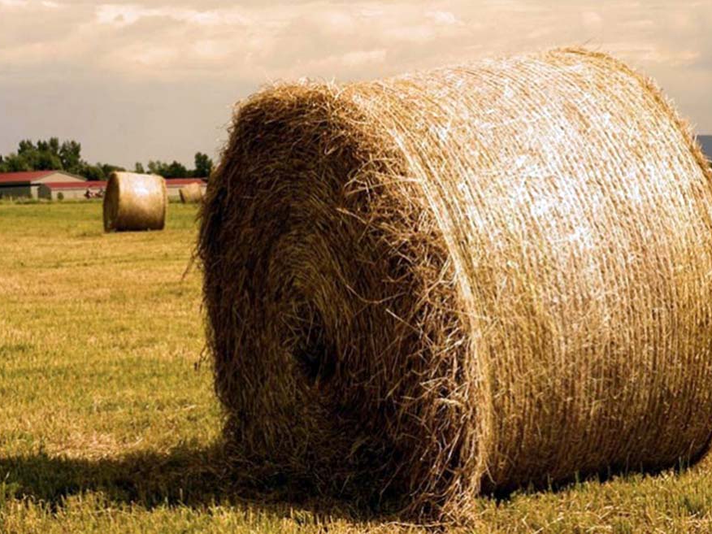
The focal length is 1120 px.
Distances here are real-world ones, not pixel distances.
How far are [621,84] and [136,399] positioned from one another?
3.94m

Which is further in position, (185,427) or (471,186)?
(185,427)

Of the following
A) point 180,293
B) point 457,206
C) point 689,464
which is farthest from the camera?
point 180,293

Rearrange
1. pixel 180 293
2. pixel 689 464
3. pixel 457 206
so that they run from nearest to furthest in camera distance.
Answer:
pixel 457 206
pixel 689 464
pixel 180 293

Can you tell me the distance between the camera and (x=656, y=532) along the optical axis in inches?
199

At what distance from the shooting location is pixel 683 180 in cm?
576

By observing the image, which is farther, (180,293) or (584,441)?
(180,293)

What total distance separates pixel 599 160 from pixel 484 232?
86 cm

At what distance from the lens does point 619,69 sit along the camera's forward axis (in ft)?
20.8

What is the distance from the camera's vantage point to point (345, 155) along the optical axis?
5.47 metres

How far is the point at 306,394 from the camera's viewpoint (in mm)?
6130

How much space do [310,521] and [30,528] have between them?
135cm

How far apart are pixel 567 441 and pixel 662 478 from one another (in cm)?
73

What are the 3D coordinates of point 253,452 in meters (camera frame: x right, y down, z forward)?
(-0.59, 1.06, 6.39)

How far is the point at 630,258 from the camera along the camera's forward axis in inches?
215

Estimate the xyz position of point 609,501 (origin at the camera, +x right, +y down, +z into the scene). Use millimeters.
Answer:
(1243, 1153, 5503)

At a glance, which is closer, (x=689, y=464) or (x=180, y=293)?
(x=689, y=464)

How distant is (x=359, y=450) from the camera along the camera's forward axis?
5.84 metres

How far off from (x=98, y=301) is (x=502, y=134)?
8.41 metres

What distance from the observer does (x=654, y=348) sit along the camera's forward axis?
5560mm

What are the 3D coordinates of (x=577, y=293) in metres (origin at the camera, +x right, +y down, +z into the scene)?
(1.05, 0.12, 5.32)

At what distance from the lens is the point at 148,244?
21988 millimetres

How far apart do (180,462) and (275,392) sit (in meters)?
0.68
